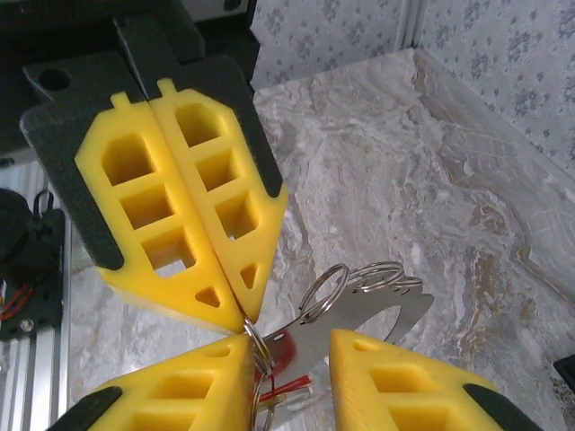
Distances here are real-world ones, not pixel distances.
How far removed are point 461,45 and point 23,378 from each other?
857mm

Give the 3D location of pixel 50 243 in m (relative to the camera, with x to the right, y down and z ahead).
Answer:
(-0.347, 0.041, 0.507)

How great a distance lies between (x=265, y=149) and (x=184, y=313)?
4.7cm

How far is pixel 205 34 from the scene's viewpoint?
0.117 meters

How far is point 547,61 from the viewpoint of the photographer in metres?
0.511

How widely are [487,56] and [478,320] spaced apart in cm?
46.9

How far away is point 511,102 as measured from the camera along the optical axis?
0.591m

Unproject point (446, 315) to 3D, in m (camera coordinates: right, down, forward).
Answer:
(0.187, 0.118, 0.411)

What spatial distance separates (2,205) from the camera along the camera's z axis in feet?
1.291

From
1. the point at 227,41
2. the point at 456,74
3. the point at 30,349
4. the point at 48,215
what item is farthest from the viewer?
the point at 456,74

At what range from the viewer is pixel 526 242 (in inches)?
17.98

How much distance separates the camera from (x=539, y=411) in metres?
0.349

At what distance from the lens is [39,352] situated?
0.425 m

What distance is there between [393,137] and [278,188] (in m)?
0.539

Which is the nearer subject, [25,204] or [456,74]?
[25,204]

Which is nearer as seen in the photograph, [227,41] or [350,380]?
[350,380]

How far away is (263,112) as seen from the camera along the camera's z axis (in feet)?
2.149
